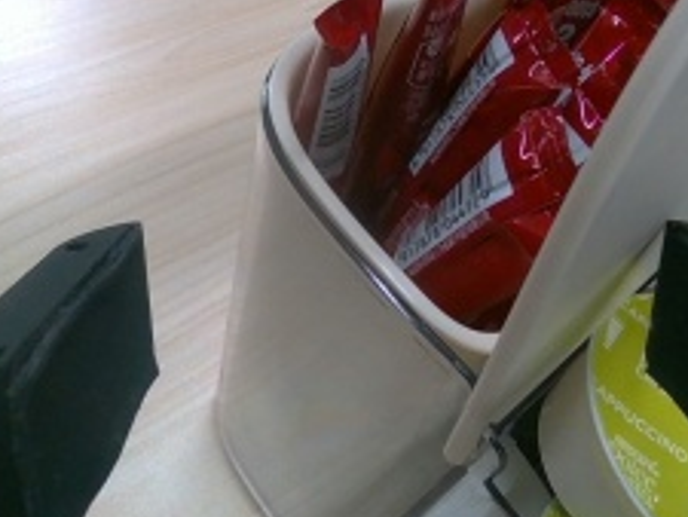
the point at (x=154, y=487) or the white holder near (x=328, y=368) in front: white holder near (x=328, y=368)
